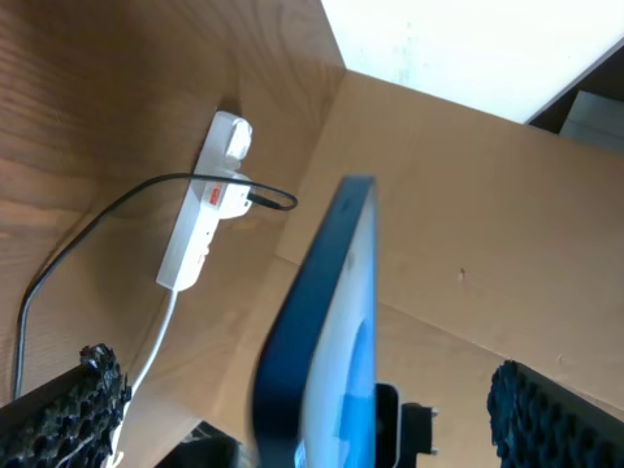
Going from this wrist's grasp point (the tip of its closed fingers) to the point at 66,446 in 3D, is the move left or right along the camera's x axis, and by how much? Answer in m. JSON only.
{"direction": "left", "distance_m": 0.044}

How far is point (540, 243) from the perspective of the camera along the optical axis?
0.743m

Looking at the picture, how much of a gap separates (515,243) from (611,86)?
0.297 meters

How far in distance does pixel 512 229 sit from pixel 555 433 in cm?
75.4

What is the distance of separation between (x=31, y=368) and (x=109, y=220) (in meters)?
0.135

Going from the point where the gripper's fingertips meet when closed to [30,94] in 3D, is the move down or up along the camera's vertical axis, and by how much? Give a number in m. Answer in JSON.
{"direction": "up", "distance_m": 0.116}

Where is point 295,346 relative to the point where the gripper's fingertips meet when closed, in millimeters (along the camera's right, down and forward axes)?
(-1, -18, -36)

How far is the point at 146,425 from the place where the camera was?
0.608m

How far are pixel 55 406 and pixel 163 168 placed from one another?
0.358 meters

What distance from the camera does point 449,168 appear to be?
78.6 cm

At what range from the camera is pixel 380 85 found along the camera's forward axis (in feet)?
2.701

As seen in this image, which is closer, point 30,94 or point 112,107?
point 30,94

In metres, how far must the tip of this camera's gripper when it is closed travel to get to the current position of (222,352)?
0.762

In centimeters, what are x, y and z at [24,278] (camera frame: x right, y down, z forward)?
(-20.4, 3.2, 29.5)

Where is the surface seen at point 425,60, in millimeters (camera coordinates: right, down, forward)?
(179, -273, 662)

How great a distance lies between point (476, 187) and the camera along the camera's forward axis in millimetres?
773

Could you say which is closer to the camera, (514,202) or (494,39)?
(494,39)

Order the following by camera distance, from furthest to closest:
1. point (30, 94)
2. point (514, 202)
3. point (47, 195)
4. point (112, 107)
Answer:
point (514, 202) > point (112, 107) > point (47, 195) > point (30, 94)

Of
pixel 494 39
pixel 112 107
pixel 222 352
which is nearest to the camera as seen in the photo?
pixel 112 107

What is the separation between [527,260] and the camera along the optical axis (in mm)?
749

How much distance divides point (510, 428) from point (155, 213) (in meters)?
0.391

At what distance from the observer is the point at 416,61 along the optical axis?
2.217 feet

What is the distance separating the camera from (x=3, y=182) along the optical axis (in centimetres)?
24.9

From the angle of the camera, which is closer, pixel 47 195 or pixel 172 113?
pixel 47 195

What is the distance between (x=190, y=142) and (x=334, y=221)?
0.379 m

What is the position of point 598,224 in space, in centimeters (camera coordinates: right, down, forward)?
(48.9, -1.7, 71.8)

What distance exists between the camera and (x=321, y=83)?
740 millimetres
